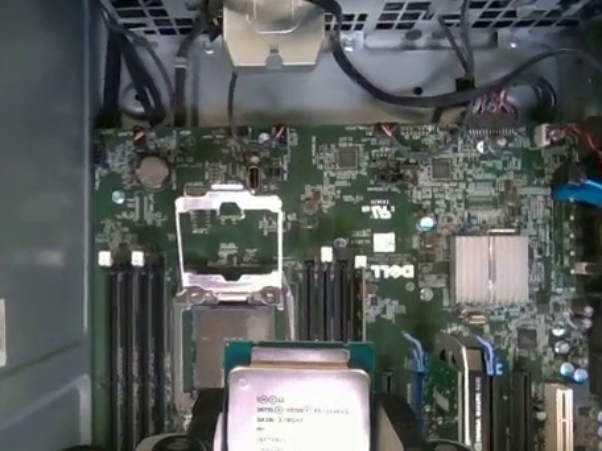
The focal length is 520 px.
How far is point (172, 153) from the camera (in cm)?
33.3
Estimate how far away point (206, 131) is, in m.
0.332
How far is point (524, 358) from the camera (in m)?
0.321
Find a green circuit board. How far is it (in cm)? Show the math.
Position in the image: (379, 197)
Edges: (94, 294), (577, 294)
Apparent size = 577 - 94 = 483 px
Real size ≈ 30.2 cm
Distance = focal length × real size / apparent size = 520 × 30.2 / 483 = 32.5 cm
